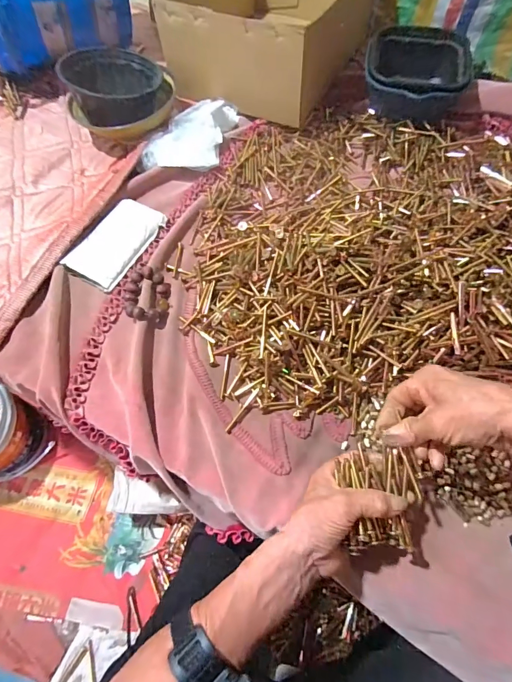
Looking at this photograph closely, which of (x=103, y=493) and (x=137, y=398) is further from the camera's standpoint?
(x=103, y=493)

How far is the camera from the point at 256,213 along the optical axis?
0.62 meters

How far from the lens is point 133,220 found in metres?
0.60

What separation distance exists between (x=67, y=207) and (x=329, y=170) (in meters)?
0.45

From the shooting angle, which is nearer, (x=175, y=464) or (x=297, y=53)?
(x=175, y=464)

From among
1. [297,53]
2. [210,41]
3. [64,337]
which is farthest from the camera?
[210,41]

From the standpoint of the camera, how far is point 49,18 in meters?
0.69

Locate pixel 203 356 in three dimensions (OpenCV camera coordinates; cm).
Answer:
(-7.1, 2.1, 50.0)

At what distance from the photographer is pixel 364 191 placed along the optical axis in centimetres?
64.8

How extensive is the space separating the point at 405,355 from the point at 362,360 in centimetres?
5.3

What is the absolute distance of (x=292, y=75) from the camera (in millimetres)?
625

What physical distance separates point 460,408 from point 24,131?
0.88 meters

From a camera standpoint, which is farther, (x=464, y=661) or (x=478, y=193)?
(x=478, y=193)

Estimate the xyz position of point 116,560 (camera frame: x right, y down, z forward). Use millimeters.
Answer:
(-300, 472, 802)

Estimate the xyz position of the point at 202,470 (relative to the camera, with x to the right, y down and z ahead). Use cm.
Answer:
(-6.6, 15.8, 45.7)

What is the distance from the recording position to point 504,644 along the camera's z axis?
387 millimetres

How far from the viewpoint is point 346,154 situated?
69.8cm

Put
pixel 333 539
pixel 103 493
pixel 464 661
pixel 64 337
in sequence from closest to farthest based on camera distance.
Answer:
pixel 333 539
pixel 464 661
pixel 64 337
pixel 103 493

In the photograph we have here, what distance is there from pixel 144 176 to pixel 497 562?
2.424ft

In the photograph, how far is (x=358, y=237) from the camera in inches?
20.07

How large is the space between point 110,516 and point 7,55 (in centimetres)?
96.4

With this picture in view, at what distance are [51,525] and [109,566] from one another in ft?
0.55

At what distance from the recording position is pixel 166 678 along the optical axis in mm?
311
